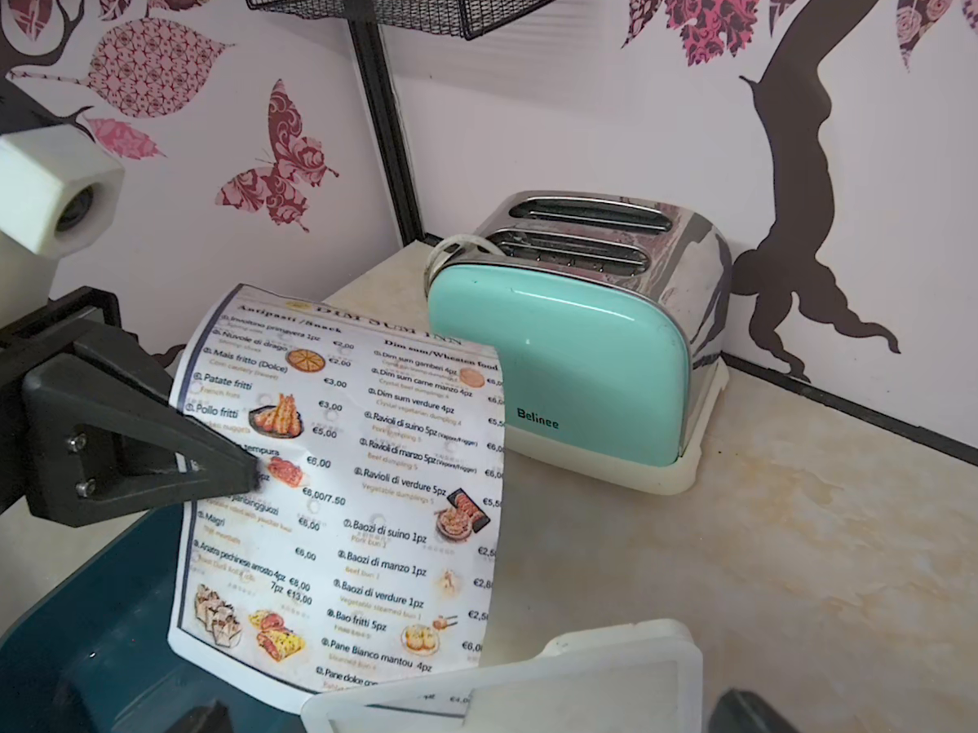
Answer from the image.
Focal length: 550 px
Q1. What lateral offset do the fingertips have to make up to be aligned with the mint toaster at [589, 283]?
A1. Right: 86mm

Q2. How far is the mint toaster from me, looking through this camera?
A2. Approx. 427mm

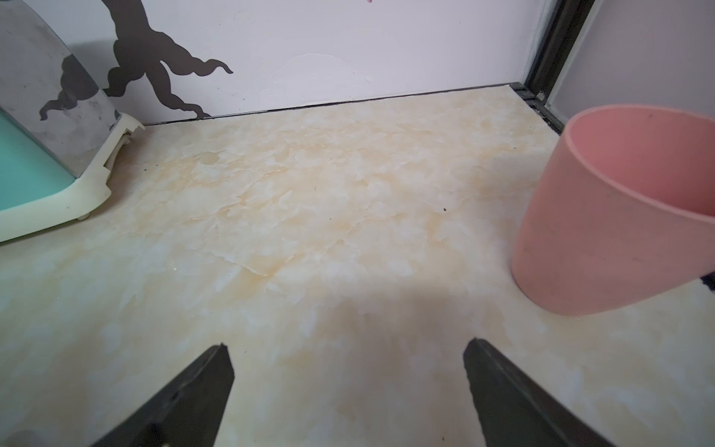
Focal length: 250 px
Q3. What lateral offset do the fingertips have to make up to be aligned with the pink cup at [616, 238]?
A3. Right: 117mm

Q4. How far is the pink cup from me, looking through this camera?
A4. Approx. 110mm

